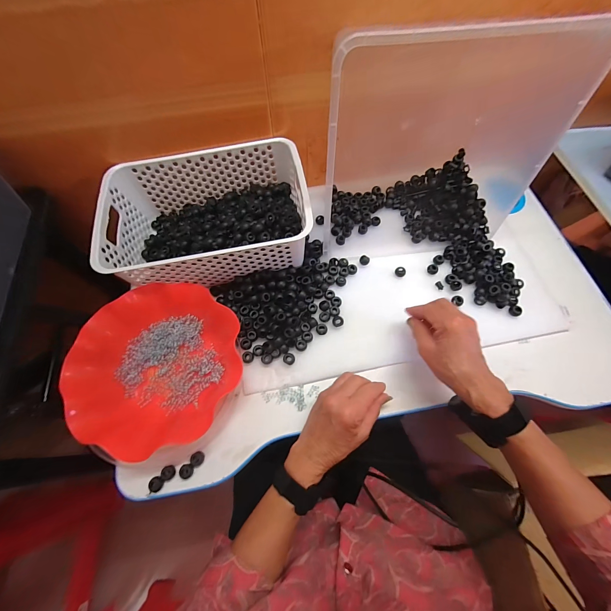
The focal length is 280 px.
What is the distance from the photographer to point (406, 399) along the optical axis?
0.41 meters

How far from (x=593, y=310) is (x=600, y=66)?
0.35 metres

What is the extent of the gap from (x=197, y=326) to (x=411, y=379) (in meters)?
0.34

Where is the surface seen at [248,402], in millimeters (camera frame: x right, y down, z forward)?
(-83, 142, 412)

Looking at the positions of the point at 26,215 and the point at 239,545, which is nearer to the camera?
the point at 239,545

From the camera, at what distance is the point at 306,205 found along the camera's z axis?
15.87 inches

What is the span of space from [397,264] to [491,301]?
0.519ft

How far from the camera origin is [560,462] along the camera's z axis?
0.29 m

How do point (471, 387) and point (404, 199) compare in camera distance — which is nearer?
point (471, 387)

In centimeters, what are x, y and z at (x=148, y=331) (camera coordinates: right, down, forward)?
(-24.1, 4.0, 43.3)

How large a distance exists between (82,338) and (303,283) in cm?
32.2

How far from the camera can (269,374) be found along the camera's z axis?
1.406ft

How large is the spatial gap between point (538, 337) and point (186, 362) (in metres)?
0.55

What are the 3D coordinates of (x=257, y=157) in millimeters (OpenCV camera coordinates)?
(-82, -253, 483)

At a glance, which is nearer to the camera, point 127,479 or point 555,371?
point 127,479

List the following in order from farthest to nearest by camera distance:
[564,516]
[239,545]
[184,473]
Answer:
1. [184,473]
2. [239,545]
3. [564,516]

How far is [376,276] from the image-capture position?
487mm

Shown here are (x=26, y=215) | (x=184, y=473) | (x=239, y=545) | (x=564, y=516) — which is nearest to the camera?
(x=564, y=516)

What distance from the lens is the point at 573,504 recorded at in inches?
10.56

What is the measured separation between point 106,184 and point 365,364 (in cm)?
48.5

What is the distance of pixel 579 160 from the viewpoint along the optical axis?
521mm

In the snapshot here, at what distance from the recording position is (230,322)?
398 millimetres

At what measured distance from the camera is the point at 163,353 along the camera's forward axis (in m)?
0.43
